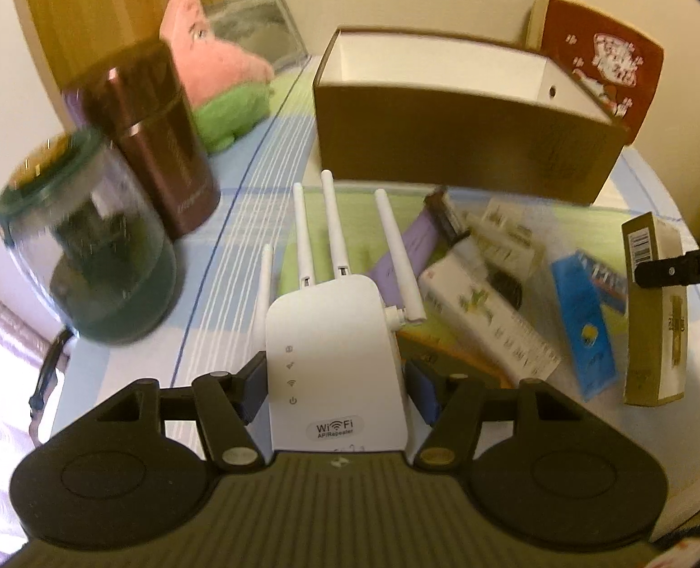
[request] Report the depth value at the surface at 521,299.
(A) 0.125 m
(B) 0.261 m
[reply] B
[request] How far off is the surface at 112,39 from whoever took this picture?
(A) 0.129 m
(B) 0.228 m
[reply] B
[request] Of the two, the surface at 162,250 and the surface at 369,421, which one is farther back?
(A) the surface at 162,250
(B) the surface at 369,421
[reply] A
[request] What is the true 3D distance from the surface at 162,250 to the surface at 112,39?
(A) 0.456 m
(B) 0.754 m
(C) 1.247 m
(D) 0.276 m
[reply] D
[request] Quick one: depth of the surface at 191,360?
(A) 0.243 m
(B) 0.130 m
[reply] A
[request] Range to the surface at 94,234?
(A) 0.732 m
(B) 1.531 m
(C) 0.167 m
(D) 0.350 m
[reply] C
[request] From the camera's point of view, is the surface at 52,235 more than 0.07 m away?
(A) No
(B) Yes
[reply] B
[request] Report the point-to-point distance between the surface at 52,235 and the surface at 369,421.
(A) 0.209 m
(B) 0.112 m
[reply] A
